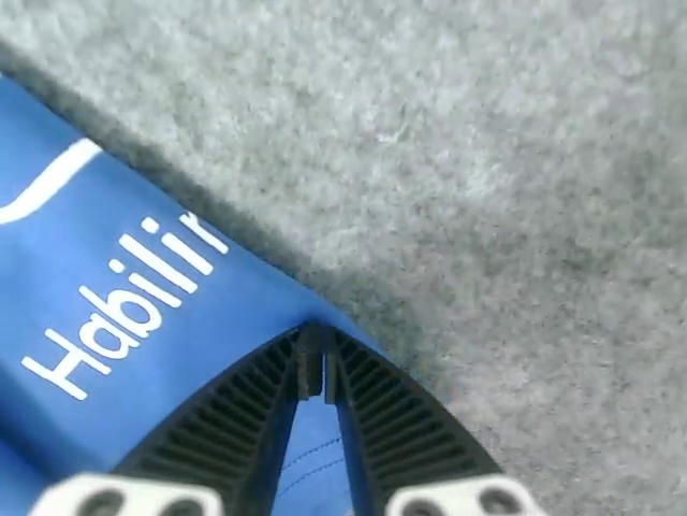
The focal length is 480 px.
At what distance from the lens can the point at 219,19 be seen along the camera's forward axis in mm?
104

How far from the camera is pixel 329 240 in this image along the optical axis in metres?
0.124

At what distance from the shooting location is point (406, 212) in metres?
0.121

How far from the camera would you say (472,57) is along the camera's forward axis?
0.106m

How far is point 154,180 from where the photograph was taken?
117 millimetres

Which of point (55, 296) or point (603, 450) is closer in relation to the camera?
point (55, 296)

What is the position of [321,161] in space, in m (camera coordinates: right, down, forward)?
(-0.008, -0.023, 0.116)

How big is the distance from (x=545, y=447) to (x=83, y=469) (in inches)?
5.51

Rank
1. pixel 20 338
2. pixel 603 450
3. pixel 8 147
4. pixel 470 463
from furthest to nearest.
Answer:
pixel 603 450
pixel 20 338
pixel 8 147
pixel 470 463

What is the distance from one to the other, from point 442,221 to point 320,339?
42 mm

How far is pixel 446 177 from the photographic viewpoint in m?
0.117

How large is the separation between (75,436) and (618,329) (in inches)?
6.12

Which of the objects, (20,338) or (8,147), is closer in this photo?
(8,147)

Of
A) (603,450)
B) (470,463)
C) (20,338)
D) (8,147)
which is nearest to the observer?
(470,463)

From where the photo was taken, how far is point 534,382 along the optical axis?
14.1cm

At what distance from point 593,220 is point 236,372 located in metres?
0.093

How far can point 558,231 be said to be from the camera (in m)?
0.123

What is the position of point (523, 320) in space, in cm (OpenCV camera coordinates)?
(4.6, 1.7, 13.3)

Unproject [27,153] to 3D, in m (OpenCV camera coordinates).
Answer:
(-0.071, -0.023, 0.106)

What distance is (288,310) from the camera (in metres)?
0.123

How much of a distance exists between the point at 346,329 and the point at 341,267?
1.7 cm

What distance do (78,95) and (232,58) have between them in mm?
37

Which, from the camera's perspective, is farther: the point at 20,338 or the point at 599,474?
the point at 599,474
